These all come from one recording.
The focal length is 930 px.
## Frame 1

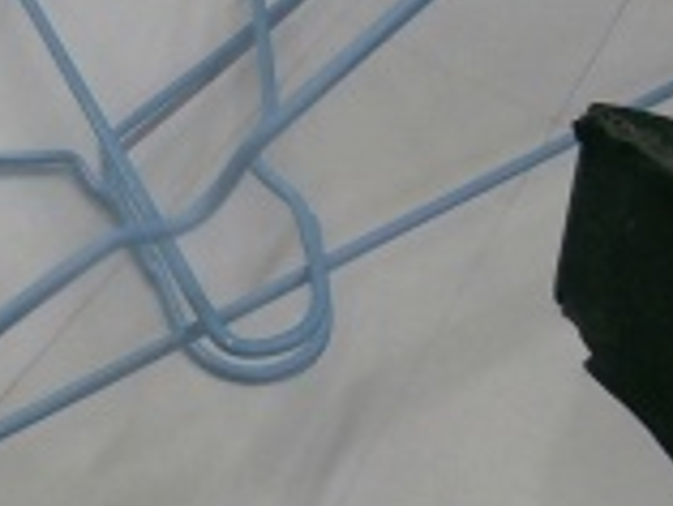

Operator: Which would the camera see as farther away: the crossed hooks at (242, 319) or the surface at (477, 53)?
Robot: surface at (477, 53)
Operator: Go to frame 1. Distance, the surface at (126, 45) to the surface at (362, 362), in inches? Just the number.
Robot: 6
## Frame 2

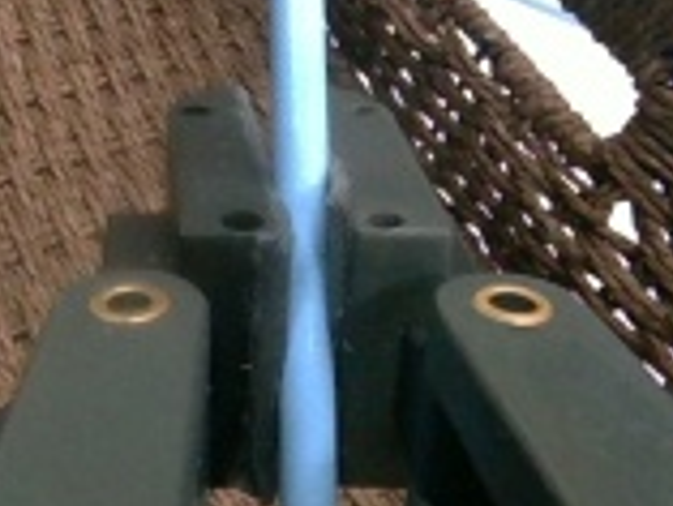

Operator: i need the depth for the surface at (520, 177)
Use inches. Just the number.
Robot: 10
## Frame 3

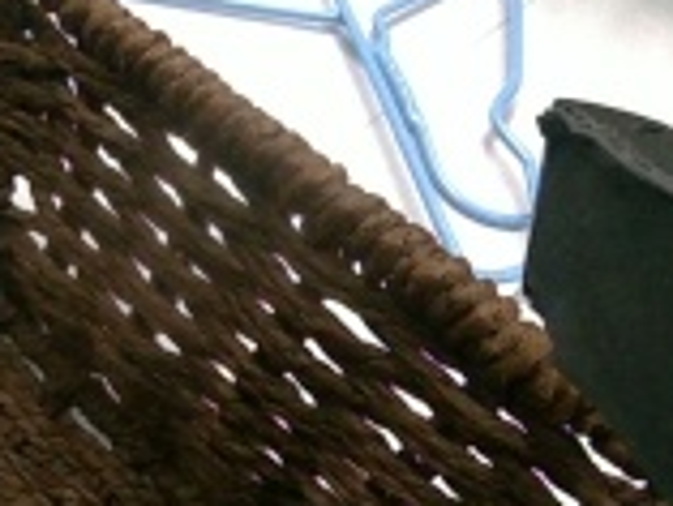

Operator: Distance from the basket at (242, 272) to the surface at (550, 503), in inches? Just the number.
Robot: 2
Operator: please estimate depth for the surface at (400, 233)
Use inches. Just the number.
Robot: 5
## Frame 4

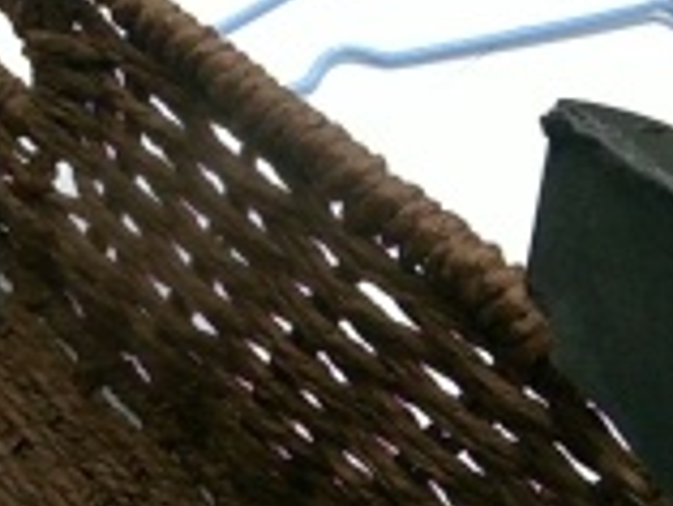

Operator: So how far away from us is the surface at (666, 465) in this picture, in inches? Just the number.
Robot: 4
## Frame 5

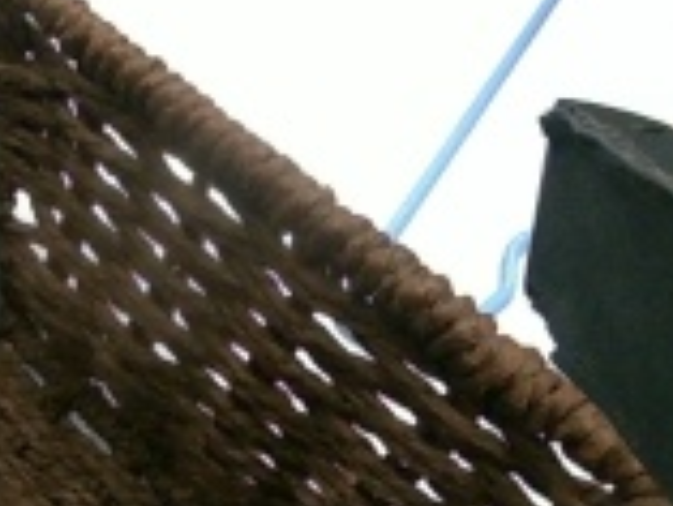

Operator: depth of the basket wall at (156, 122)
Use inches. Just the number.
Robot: 6
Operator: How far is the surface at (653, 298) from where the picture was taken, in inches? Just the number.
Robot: 4
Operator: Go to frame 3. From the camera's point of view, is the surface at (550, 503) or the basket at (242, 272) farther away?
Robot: basket at (242, 272)
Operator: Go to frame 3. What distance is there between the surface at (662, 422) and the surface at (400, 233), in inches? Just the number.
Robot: 2
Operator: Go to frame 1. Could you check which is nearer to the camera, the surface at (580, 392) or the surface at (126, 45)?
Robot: surface at (580, 392)
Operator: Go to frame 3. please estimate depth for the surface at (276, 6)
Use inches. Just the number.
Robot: 13
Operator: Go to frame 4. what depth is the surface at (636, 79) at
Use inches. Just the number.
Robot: 15
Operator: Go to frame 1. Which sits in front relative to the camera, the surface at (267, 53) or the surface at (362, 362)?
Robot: surface at (362, 362)
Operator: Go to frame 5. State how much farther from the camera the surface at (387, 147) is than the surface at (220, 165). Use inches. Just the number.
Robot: 7
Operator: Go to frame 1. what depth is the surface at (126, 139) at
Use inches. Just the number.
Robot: 12
